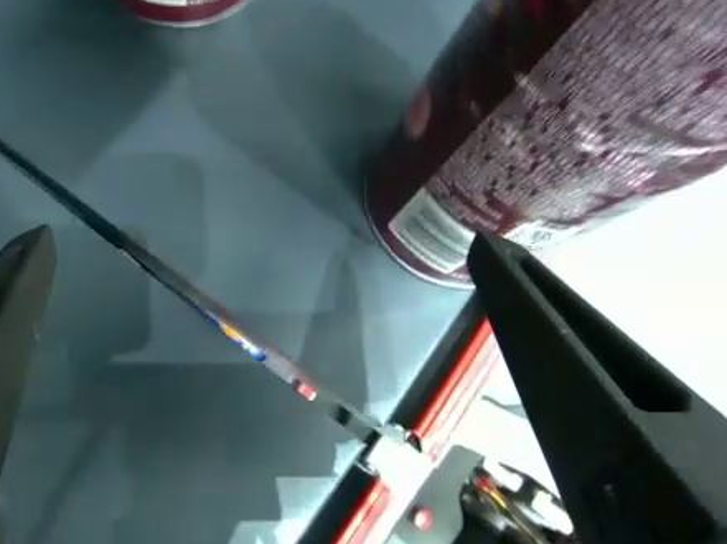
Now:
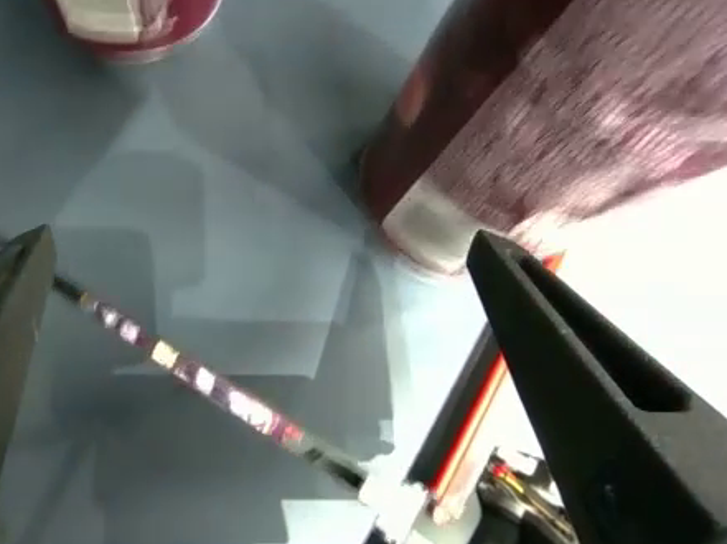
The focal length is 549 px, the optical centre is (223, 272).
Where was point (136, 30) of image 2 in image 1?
[180, 1]
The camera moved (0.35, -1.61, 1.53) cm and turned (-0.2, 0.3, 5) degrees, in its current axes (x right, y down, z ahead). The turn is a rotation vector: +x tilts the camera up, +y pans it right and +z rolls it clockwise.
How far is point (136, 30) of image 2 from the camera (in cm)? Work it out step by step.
Match in image 1: (180, 1)
Lens distortion: small
Corrected for the turn = (180, 1) rotated by (0.2, -0.3, -5) degrees = (153, 3)
Parallax in y = 3 − 30 = -27 px
Pixels from centre = 3 − 272 = -269 px
Depth = (focal length × move down − pixels from centre × move ahead) / parallax = (549 × (-1.61) − (-269) × 1.53) / (-27) = (-883.89 − (-411.57)) / (-27) = -472.32 / (-27) = 17.5 cm
